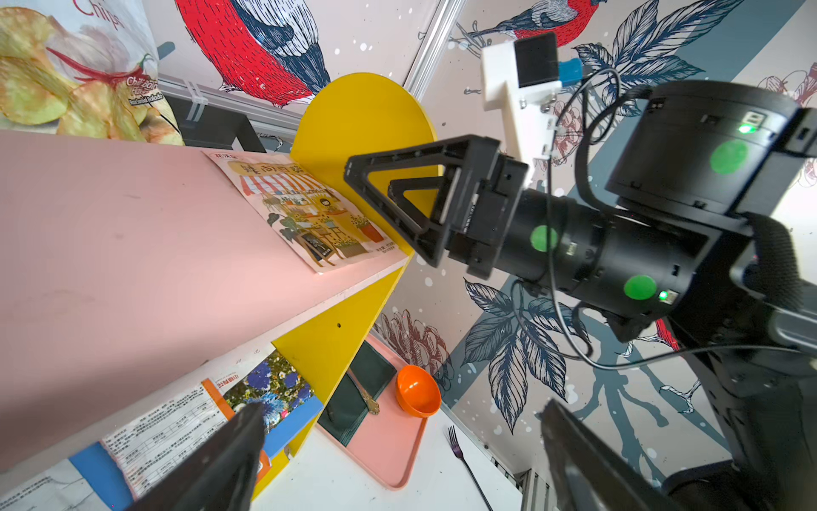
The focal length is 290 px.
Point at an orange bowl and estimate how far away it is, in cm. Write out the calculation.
Pixel: (418, 391)
Endpoints: (396, 391), (439, 391)
Size in the image = 439 − 396 = 43 px
Physical size ≈ 10.2 cm
Distance from the camera = focal length × physical size ÷ size in the image = 290 × 10.2 ÷ 43 = 68.8 cm
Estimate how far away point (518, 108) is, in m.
0.182
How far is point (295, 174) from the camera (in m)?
0.312
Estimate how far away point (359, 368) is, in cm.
67.7
